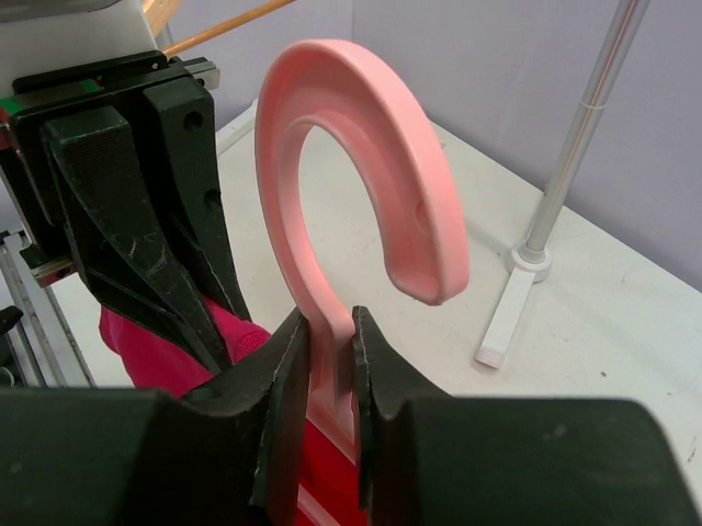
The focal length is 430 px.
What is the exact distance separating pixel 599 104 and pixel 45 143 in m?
0.448

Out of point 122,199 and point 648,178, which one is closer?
point 122,199

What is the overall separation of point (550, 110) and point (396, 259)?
2.183 ft

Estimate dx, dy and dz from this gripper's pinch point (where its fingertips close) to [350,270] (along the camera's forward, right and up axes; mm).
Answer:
(458, 5, 16)

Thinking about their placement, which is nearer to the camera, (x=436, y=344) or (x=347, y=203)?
(x=436, y=344)

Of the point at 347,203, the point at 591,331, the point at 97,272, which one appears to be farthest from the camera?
the point at 347,203

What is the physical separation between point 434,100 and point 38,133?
2.590ft

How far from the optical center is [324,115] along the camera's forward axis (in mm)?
103

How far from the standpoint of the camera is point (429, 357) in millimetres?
524

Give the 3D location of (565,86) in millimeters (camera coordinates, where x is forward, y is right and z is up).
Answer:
(614, 309, 265)

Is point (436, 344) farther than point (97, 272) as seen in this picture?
Yes

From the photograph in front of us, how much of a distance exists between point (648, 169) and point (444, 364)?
1.274 feet

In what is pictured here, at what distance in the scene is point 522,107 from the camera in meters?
0.683

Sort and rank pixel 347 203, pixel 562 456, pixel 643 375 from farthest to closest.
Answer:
pixel 347 203 → pixel 643 375 → pixel 562 456

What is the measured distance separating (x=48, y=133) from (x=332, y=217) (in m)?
0.553

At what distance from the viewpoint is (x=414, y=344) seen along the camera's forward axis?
53.5 cm

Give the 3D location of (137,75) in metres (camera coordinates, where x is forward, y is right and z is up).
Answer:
(0.149, -0.075, 0.068)

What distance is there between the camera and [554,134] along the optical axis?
66.4 cm

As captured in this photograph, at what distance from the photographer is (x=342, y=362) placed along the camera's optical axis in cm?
12.9

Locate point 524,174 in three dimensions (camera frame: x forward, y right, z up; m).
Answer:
(0.742, 0.301, 0.165)

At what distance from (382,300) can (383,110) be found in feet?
1.630

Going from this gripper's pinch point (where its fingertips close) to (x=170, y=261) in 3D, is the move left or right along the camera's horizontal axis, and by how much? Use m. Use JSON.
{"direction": "left", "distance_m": 0.062}

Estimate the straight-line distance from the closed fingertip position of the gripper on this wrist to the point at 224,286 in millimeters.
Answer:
55

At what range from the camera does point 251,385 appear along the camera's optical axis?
0.081m

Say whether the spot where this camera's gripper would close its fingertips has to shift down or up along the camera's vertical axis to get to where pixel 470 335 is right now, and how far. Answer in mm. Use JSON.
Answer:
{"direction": "down", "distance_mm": 67}

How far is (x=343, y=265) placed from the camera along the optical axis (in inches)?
24.15

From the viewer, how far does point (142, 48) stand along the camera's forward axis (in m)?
0.149
